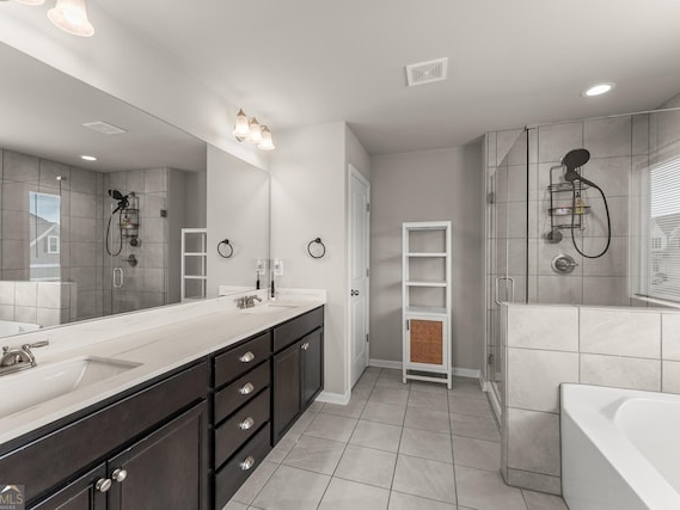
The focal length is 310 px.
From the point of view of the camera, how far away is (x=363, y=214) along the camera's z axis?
334 cm

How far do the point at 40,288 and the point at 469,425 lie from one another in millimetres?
2718

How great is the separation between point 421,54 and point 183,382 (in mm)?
2076

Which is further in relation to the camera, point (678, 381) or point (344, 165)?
point (344, 165)

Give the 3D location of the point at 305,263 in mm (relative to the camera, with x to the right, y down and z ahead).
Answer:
(-311, 73, 2769)

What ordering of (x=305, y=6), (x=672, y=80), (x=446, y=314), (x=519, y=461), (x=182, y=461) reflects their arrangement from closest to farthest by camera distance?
1. (x=182, y=461)
2. (x=305, y=6)
3. (x=519, y=461)
4. (x=672, y=80)
5. (x=446, y=314)

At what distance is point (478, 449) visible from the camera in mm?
2087

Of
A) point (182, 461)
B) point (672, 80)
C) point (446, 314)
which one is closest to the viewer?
point (182, 461)

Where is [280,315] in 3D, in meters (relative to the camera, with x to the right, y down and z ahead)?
(-0.40, 0.40, 2.07)

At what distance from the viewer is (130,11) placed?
4.78 ft

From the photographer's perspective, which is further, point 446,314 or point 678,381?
point 446,314

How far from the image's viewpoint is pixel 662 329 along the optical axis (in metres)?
1.62

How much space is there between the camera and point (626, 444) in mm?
1291

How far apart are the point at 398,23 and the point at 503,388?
2066 mm

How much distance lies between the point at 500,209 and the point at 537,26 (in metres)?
1.37

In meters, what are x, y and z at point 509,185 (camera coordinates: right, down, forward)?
(1.29, -0.53, 2.44)

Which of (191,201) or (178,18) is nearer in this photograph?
(178,18)

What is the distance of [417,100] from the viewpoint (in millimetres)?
2360

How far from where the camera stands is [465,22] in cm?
158

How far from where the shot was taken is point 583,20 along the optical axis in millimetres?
1586

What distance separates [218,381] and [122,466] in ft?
1.56

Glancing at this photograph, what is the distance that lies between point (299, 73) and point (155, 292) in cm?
159

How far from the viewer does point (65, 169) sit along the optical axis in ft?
4.48
